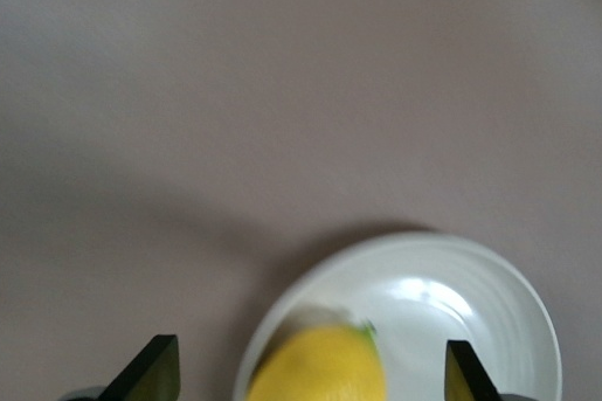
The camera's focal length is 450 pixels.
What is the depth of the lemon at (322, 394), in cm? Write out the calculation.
Actual span ~ 7.1 cm
Endpoints: (248, 394), (385, 394)
Apparent span = 385 - 248 = 137 px
Distance from the camera = focal length * actual span / apparent span = 450 * 7.1 / 137 = 23.3 cm
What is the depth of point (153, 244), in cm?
21.7
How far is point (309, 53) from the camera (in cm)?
23.5
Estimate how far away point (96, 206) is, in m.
0.212
